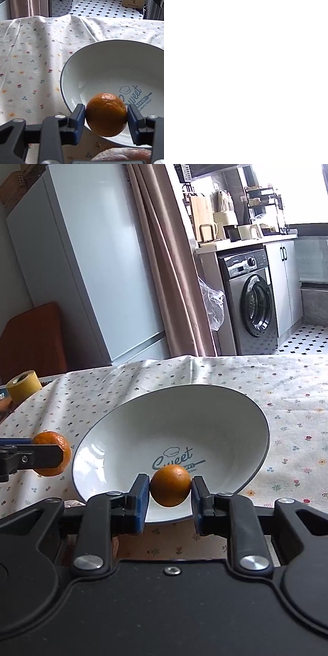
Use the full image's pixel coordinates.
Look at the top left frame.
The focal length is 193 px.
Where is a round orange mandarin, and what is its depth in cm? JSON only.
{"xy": [106, 113], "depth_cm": 13.8}
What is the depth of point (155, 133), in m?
0.083
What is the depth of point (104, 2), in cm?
255.3
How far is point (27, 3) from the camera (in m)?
1.125
